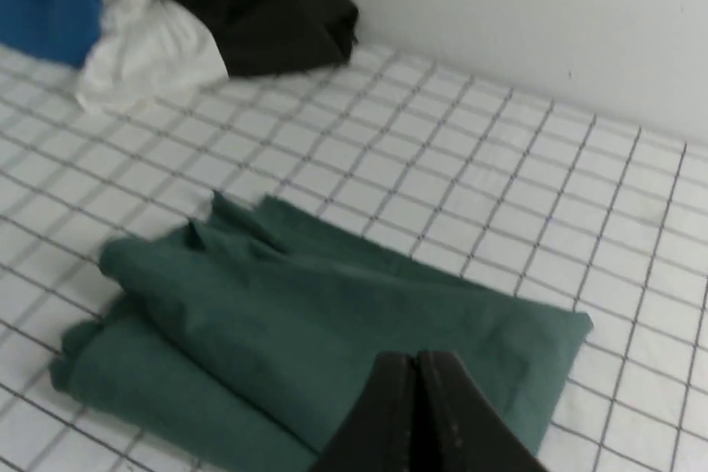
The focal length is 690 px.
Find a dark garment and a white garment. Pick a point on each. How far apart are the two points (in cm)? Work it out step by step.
Dark garment: pixel (278, 16), depth ≈ 75.9 cm
White garment: pixel (152, 58), depth ≈ 74.6 cm
Offset in the image plane ≈ 14.1 cm
Depth offset = 75.9 - 74.6 = 1.3 cm
Straight-line distance = sqrt(offset in the image plane^2 + depth offset^2) = sqrt(14.1^2 + 1.3^2) = 14.2 cm
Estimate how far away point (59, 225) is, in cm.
61.3
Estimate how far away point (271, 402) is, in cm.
46.0
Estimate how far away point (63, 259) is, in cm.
58.8
